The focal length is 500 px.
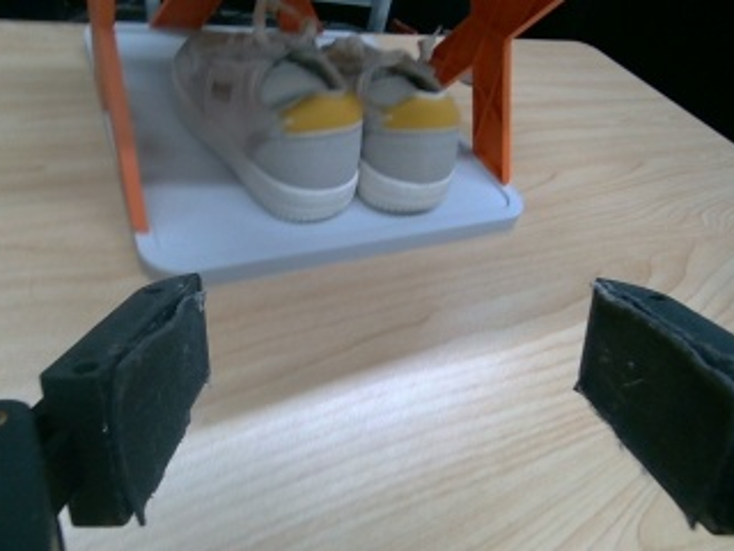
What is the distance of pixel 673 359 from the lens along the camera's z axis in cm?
7.4

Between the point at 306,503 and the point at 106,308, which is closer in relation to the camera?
the point at 306,503

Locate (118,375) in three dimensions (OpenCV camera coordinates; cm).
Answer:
(-3.3, 1.3, 6.4)

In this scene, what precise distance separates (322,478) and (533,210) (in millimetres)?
245

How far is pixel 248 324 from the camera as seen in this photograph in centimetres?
23.2

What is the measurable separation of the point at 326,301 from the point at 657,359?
0.19 meters

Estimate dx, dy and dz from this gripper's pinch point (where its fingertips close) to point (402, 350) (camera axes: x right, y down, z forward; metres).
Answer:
(0.012, 0.029, 0.131)

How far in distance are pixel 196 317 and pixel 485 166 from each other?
0.30m

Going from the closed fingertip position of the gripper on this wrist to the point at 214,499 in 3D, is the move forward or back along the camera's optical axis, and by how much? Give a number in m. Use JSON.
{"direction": "forward", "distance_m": 0.064}

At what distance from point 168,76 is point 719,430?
0.37 metres

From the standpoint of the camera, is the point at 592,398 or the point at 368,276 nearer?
the point at 592,398

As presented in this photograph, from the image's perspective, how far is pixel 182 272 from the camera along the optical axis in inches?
9.03

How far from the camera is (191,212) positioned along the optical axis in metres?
0.26

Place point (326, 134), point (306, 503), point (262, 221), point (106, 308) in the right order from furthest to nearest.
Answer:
point (262, 221) → point (326, 134) → point (106, 308) → point (306, 503)

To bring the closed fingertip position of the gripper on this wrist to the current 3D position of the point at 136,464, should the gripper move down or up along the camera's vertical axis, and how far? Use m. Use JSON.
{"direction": "down", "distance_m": 0.019}

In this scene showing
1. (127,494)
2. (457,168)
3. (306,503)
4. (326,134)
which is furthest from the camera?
(457,168)

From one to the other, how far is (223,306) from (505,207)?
0.638 feet

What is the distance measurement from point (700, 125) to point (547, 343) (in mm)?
436

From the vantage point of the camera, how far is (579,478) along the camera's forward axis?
0.22 m

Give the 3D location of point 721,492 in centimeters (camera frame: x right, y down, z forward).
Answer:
(4.6, 2.9, 6.7)

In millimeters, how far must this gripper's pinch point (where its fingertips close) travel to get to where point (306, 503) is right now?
110

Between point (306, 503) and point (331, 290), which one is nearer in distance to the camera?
point (306, 503)

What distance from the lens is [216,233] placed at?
25.4 centimetres

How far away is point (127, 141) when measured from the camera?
225mm

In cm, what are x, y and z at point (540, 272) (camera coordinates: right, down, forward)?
(10.6, -0.2, 31.1)

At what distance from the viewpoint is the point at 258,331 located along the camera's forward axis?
0.758 feet

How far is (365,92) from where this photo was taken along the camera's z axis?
10.50 inches
